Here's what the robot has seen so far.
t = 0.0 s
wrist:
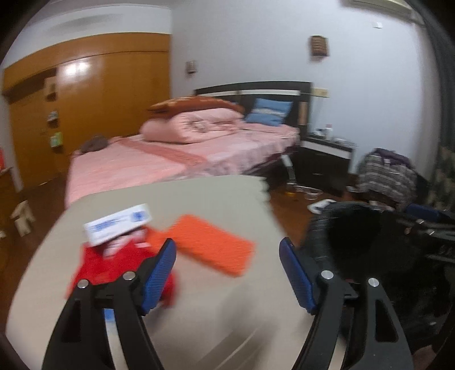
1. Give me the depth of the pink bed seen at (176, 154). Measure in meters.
I'd say 0.960 meters.
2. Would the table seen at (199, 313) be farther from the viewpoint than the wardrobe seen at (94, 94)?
No
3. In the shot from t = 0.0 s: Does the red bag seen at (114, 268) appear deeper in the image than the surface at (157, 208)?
No
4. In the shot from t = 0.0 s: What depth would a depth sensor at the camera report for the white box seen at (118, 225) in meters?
Roughly 0.210 meters from the viewpoint.
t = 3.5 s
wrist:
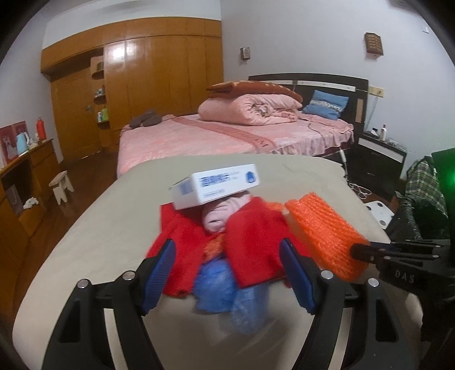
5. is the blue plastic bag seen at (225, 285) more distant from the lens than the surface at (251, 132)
No
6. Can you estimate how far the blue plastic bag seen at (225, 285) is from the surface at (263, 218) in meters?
It comes to 0.069 meters.
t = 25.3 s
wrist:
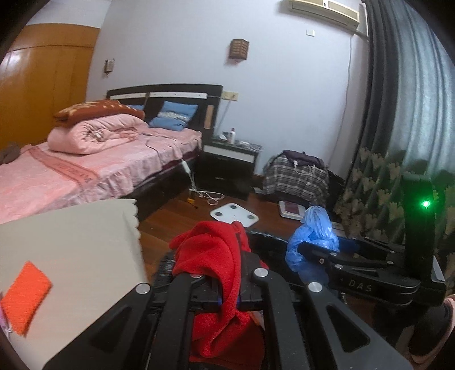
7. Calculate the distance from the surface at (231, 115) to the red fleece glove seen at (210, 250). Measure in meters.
About 1.791 meters.
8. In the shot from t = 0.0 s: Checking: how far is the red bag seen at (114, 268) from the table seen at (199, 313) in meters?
I'd say 0.112 meters.
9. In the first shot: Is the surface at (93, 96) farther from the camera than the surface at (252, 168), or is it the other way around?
It's the surface at (93, 96).
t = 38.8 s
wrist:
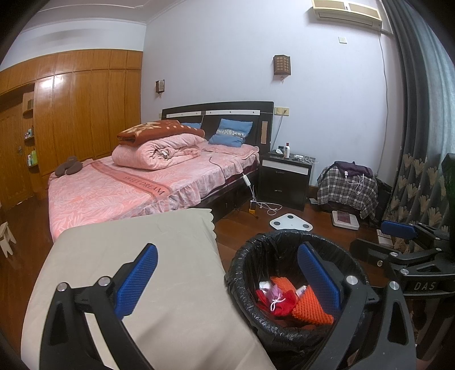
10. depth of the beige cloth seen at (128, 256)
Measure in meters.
Roughly 0.386 meters.
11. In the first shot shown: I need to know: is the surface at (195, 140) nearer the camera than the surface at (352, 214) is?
No
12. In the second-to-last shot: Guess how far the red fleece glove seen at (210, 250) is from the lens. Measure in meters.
I'd say 0.094 meters.
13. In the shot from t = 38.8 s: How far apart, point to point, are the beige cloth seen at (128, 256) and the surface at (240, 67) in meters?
Roughly 2.212 meters.
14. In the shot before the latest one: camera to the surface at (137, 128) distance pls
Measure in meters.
That's 1.411 meters.
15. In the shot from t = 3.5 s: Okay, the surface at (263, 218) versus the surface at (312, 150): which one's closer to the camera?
Going with the surface at (263, 218).
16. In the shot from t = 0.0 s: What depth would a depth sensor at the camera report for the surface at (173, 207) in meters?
0.371 meters.
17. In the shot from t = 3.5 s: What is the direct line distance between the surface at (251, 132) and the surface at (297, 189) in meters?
Looks like 0.749 meters.
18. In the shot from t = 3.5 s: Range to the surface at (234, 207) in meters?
0.194 meters, roughly.
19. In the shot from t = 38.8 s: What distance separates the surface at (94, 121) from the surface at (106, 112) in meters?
About 0.283 meters.
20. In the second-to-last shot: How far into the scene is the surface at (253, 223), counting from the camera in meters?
Approximately 1.277 meters.
